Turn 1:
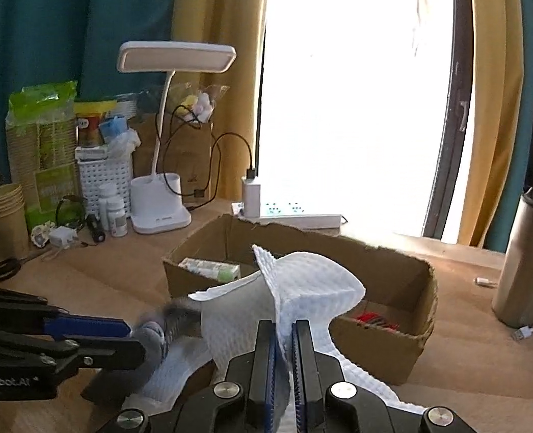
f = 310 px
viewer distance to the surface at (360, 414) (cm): 6
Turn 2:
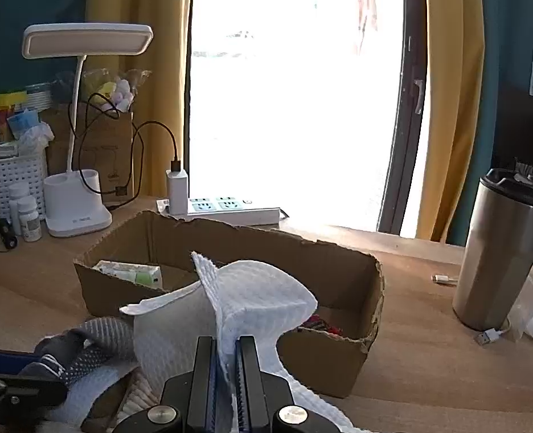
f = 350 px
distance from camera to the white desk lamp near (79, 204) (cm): 48
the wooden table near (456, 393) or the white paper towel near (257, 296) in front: white paper towel
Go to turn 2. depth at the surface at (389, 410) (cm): 23
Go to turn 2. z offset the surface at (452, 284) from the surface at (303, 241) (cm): 7
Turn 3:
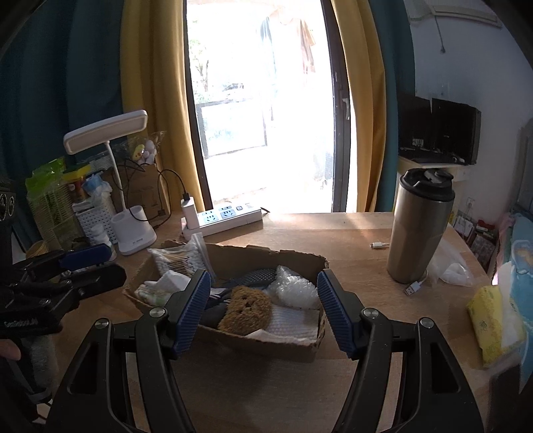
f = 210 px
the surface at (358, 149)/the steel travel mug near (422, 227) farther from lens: surface at (358, 149)
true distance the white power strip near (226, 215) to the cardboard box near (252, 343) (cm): 33
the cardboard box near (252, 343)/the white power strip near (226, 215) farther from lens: white power strip
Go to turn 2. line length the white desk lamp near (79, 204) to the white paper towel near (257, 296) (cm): 46
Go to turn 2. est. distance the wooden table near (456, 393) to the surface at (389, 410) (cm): 7
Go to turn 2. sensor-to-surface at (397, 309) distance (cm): 36
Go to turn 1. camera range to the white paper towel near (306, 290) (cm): 12
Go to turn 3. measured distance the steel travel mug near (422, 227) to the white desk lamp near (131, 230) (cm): 56
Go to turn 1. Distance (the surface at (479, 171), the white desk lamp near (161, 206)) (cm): 90
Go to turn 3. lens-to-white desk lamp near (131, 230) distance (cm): 43
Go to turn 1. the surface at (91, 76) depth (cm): 62
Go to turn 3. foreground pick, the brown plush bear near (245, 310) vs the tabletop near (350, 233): brown plush bear
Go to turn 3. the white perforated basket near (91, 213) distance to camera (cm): 38
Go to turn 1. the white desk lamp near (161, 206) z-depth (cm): 53
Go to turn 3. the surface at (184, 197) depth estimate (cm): 42
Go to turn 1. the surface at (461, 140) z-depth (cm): 106
